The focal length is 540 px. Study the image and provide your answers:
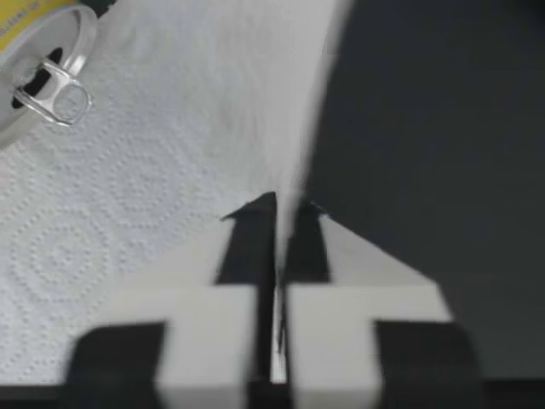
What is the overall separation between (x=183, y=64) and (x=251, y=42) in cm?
2.8

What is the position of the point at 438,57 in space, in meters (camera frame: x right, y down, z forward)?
(0.068, -0.062, 0.218)

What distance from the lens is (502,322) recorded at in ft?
0.697

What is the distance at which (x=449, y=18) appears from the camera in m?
0.220

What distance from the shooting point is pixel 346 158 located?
210mm

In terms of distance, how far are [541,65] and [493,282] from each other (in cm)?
9.2

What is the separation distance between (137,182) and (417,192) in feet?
0.351

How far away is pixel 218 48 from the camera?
20.6 cm

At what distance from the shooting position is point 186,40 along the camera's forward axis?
8.03 inches

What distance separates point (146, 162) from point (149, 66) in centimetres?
3.6

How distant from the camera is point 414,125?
0.703 feet

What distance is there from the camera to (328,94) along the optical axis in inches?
8.29

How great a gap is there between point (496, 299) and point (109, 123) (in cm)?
16.2

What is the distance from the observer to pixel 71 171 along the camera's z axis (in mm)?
195

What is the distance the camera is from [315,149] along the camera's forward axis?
0.683 ft

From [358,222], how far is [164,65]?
94mm

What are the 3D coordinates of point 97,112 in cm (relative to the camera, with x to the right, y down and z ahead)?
(-6.3, -3.6, 19.7)

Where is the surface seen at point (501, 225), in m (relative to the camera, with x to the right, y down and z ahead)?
(0.092, 0.005, 0.216)
